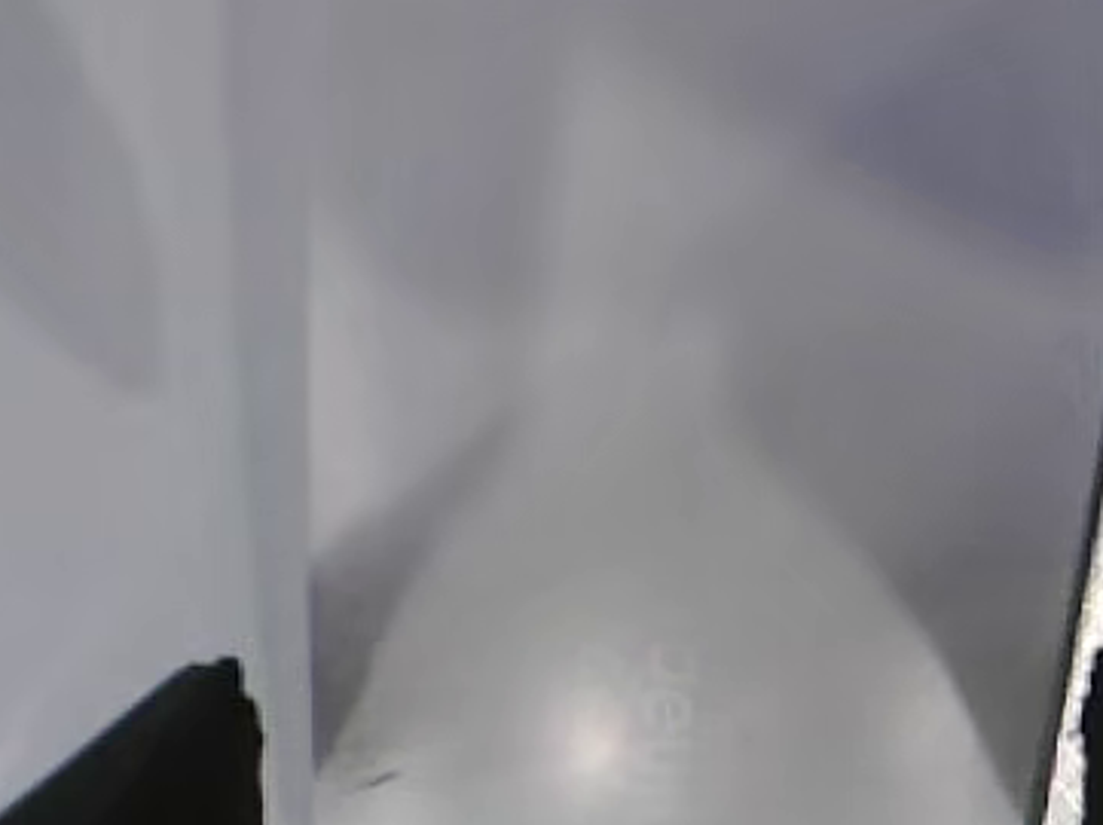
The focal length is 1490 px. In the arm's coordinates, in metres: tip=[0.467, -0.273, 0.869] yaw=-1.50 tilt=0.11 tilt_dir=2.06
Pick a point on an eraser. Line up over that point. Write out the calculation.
Eraser: pixel (716, 524)
Where the gripper would land: (668, 698)
Error right in the picture: about 0.004 m
Error up in the picture: about 0.017 m
Picture right, in the arm's axes = (cos(yaw), sin(yaw)) = (cos(-1.50), sin(-1.50)) = (0.071, -0.997)
Picture up, in the arm's axes = (-sin(yaw), cos(yaw)) = (0.997, 0.071)
Move = error right * picture right + error up * picture up = 0.004 * (0.071, -0.997) + 0.017 * (0.997, 0.071) = (0.017, -0.003) m
Target = tip + move = (0.467, -0.273) + (0.017, -0.003) = (0.484, -0.276) m
Length of the move = sqrt(0.017^2 + (-0.003)^2) = 0.017 m
Lined up before the move (within 0.02 m)? 0.017 < 0.02, so yes
